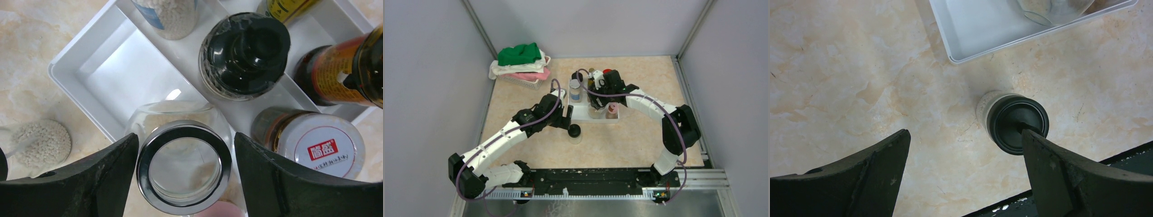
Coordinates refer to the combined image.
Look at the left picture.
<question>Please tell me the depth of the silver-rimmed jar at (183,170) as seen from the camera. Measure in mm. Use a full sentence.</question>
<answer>The camera is separated from the silver-rimmed jar at (183,170) by 130mm.</answer>
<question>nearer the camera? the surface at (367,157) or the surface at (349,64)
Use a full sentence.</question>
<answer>Of the surface at (367,157) and the surface at (349,64), the camera is closer to the surface at (349,64).</answer>
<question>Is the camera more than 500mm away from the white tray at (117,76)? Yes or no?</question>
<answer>No</answer>
